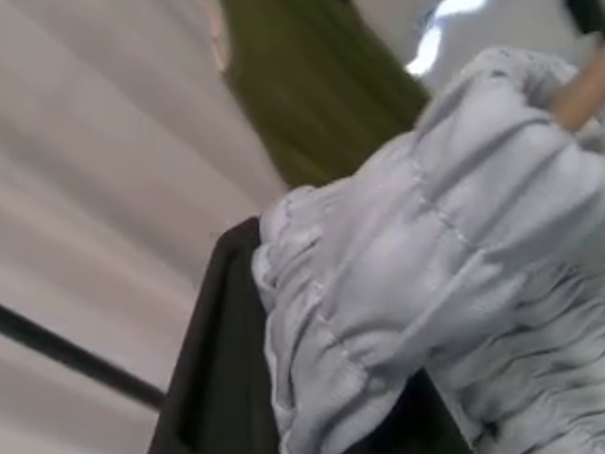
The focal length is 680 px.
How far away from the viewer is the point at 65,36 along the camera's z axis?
1.148 m

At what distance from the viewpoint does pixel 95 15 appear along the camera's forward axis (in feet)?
3.857

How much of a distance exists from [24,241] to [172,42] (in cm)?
47.0

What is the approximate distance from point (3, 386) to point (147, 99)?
614 mm

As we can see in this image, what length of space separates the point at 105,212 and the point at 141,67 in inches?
11.07

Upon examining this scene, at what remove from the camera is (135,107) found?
1266 millimetres

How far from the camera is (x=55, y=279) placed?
125.7cm

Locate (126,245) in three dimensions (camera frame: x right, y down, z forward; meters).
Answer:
(-0.353, 0.037, 1.330)

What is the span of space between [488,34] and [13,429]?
57.21 inches

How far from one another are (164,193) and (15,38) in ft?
1.355

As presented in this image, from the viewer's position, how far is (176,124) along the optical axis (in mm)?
1341

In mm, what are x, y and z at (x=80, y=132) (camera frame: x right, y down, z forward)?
(-405, -173, 1207)

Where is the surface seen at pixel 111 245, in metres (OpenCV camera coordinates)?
(-0.378, 0.037, 1.311)

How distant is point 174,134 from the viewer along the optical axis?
1343 millimetres

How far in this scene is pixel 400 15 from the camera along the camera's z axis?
5.650 ft

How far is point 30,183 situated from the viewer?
45.99 inches

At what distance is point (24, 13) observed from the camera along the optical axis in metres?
1.093
